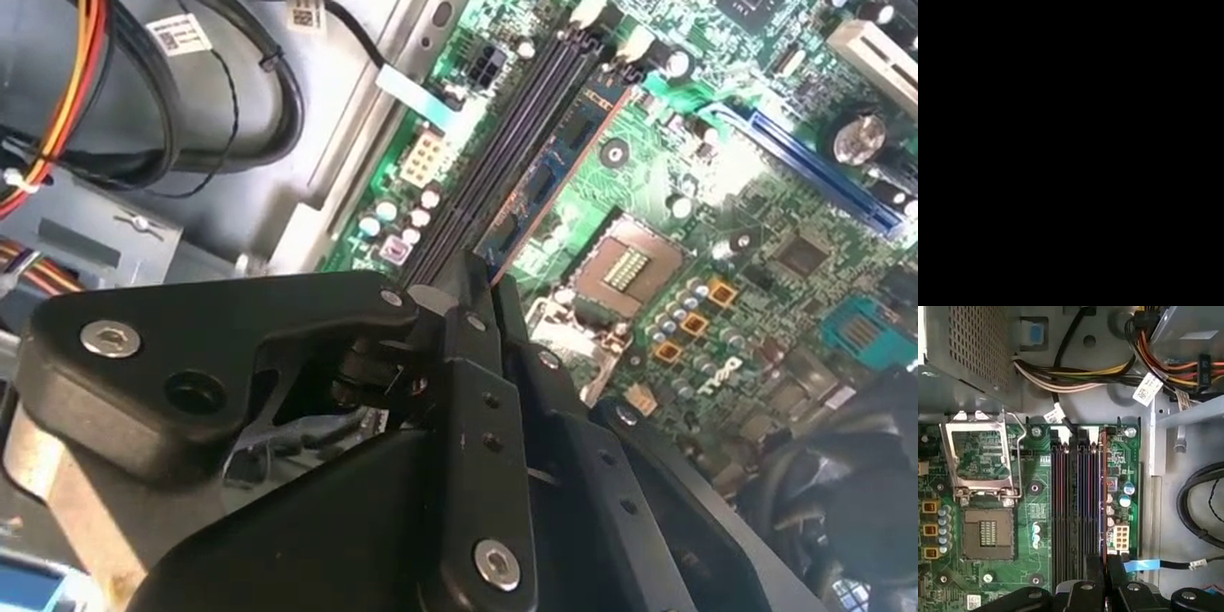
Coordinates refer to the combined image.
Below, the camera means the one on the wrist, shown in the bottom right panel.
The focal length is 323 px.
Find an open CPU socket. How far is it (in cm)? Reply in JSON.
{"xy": [987, 534], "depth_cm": 25.4}
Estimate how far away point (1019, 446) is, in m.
0.245
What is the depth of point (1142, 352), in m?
0.204
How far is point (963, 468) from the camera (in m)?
0.250
